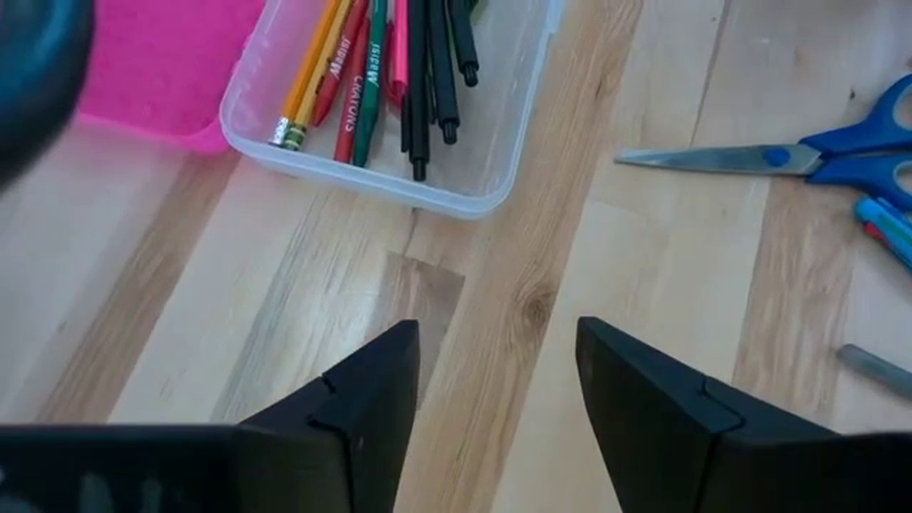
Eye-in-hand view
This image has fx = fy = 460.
**With the gripper at the image centre, which of its sides is less likely to bump the blue pen seen at (x=888, y=227), left or right?**
Left

**Using the usual image convention with the origin at the top-left corner, which has a smaller row index: the blue pen seen at (x=888, y=227) or the black pen seen at (x=438, y=30)?**
The black pen

**Loading items starting from the right side of the image, is the black pen seen at (x=438, y=30) loaded after or before the blue pen seen at (x=888, y=227)?**
After

